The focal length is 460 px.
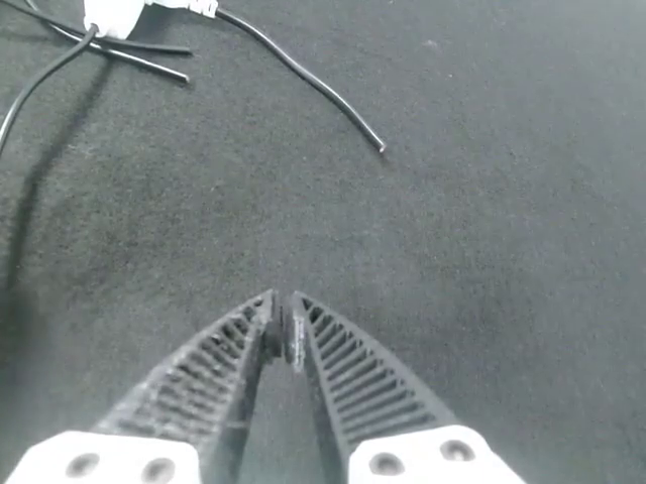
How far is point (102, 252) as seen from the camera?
18.1 centimetres

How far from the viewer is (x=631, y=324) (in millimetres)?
209

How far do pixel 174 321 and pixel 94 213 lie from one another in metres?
0.057

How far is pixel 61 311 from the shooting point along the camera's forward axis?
16.9cm

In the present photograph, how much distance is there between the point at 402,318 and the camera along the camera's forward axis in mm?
194

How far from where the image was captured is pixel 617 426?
0.616ft

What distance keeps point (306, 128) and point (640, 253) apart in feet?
0.578

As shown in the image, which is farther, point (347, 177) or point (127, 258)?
point (347, 177)

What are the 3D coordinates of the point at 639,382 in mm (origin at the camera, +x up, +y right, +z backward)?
(-63, 139, -198)

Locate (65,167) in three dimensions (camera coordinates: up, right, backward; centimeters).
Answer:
(2.9, -10.7, -19.5)

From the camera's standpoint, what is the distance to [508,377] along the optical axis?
0.191 metres

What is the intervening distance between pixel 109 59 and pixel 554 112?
9.49 inches

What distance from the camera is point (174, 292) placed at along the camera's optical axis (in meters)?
0.180

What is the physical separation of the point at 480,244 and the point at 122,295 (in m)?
0.158

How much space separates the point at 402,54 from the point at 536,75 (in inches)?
3.29

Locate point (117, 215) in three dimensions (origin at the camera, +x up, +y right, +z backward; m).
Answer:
(0.009, -0.082, -0.189)

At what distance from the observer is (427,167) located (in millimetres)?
229

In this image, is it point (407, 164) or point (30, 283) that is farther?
point (407, 164)

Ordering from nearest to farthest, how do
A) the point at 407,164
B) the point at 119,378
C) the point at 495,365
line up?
the point at 119,378 < the point at 495,365 < the point at 407,164

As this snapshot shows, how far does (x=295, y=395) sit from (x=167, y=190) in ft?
0.333

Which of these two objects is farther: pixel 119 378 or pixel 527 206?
pixel 527 206

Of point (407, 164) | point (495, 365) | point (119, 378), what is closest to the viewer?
point (119, 378)

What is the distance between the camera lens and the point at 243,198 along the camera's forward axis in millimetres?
203
